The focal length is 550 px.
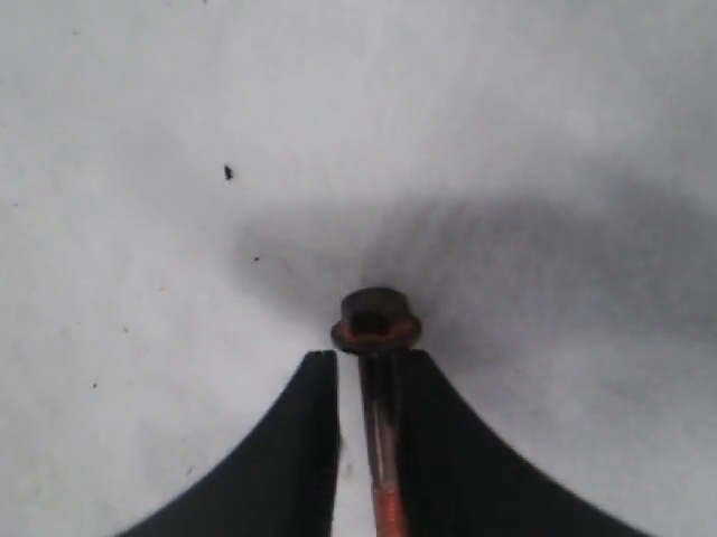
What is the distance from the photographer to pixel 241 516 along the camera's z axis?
0.208 feet

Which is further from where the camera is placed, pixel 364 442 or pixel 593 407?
pixel 364 442

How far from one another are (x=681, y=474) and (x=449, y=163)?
0.081 meters

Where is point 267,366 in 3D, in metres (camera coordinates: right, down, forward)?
(-0.026, 0.034, 0.154)

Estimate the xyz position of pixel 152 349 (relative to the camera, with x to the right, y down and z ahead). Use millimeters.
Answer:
(-63, 32, 171)

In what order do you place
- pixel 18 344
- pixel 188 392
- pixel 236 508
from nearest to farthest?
1. pixel 236 508
2. pixel 188 392
3. pixel 18 344

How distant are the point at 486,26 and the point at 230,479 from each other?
94 mm

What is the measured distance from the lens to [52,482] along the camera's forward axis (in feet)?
0.683

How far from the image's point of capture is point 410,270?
0.130m

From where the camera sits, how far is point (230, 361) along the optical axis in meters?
0.159

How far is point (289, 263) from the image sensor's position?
0.471 feet

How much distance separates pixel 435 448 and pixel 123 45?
132mm

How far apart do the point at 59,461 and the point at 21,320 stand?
0.054 metres

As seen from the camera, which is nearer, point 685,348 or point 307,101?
point 685,348

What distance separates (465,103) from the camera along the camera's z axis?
116 mm

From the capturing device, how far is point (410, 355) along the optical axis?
11.4 cm

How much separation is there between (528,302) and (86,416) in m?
0.155

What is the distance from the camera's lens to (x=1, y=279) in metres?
0.195

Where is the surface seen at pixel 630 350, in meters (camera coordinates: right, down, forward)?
(0.055, 0.022, 0.114)

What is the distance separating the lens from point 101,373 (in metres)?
0.183

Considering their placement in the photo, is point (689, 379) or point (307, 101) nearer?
point (689, 379)

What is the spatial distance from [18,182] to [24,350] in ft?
0.200

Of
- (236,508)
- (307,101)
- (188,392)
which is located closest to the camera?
(236,508)
